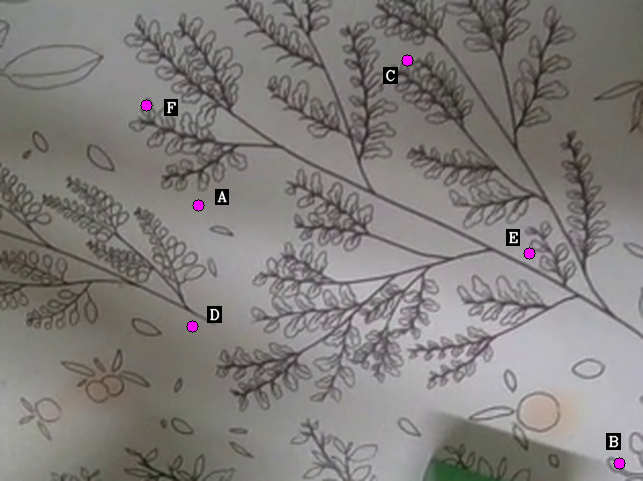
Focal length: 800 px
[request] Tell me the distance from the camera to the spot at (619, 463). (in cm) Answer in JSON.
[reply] {"answer_cm": 16.9}
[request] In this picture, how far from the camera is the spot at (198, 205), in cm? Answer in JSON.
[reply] {"answer_cm": 16.8}
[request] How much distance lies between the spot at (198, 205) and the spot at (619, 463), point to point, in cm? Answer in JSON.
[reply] {"answer_cm": 10.6}
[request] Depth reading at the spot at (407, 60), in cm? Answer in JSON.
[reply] {"answer_cm": 16.2}
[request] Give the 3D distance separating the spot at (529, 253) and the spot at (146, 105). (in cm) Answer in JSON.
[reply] {"answer_cm": 8.4}
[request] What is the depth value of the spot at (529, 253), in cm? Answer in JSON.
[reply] {"answer_cm": 16.5}
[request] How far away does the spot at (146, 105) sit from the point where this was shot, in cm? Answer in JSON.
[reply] {"answer_cm": 16.6}
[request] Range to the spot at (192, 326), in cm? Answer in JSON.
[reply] {"answer_cm": 17.1}
